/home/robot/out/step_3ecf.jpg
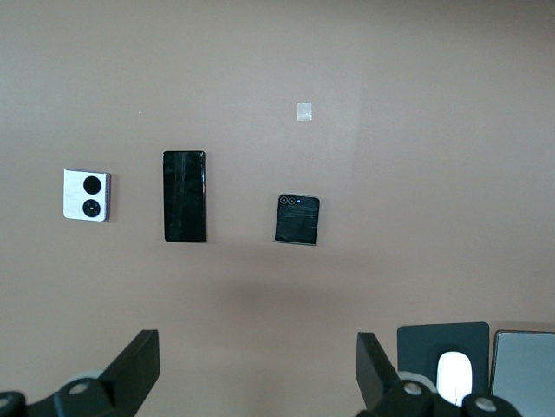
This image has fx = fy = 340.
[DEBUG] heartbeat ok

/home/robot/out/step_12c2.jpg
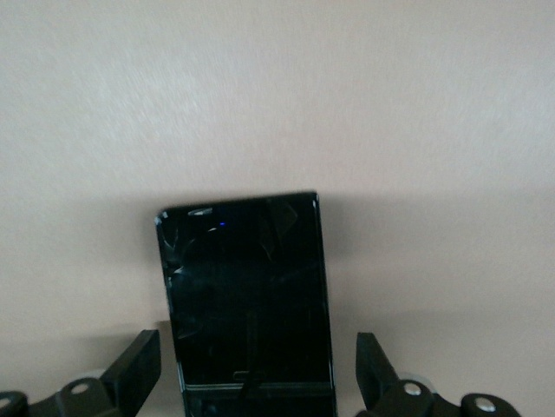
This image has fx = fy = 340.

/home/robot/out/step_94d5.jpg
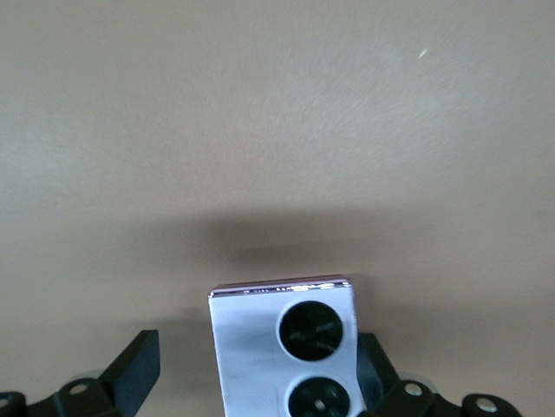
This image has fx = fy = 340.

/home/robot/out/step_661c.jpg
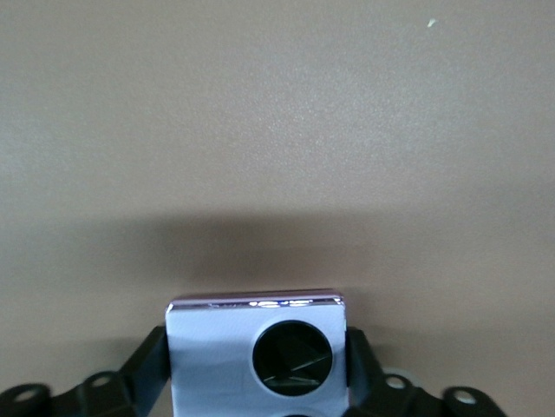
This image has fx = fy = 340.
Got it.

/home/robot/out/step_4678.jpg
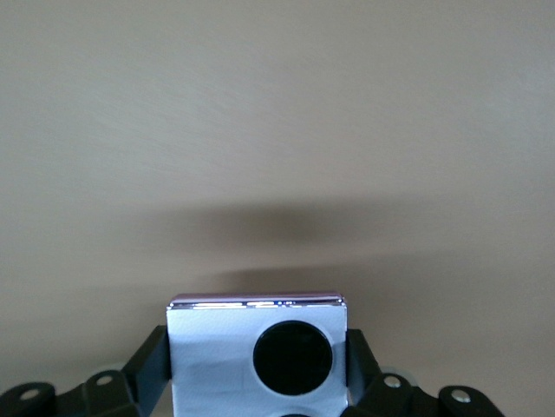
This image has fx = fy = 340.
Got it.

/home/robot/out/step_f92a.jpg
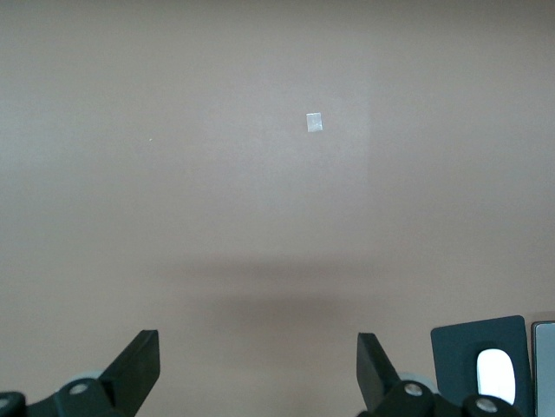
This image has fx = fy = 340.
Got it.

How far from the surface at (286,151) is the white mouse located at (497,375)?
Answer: The estimated distance from the surface at (286,151) to the white mouse located at (497,375) is 524 millimetres.
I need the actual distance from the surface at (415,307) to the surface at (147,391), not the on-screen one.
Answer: The direct distance between the surface at (415,307) and the surface at (147,391) works out to 537 millimetres.
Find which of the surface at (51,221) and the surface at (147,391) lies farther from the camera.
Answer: Of the pair the surface at (51,221) and the surface at (147,391), the one farther out is the surface at (51,221).
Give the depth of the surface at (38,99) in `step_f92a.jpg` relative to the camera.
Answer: From the lens, the surface at (38,99) in `step_f92a.jpg` is about 565 millimetres away.
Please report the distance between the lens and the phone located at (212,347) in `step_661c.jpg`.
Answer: The phone located at (212,347) in `step_661c.jpg` is at a depth of 135 millimetres.
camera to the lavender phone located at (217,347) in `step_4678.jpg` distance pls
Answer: The camera is separated from the lavender phone located at (217,347) in `step_4678.jpg` by 140 millimetres.
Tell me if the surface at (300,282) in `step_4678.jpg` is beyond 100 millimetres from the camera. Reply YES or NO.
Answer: YES
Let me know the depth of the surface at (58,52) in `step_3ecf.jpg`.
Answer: The z-distance from the camera to the surface at (58,52) in `step_3ecf.jpg` is 557 millimetres.
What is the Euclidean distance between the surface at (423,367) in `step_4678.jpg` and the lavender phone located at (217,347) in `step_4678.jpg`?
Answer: The straight-line distance between the surface at (423,367) in `step_4678.jpg` and the lavender phone located at (217,347) in `step_4678.jpg` is 186 millimetres.
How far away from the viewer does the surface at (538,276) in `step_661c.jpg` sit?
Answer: Measured from the camera, the surface at (538,276) in `step_661c.jpg` is 142 millimetres away.
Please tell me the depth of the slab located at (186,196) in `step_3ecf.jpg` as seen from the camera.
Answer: The camera sees the slab located at (186,196) in `step_3ecf.jpg` at a depth of 576 millimetres.
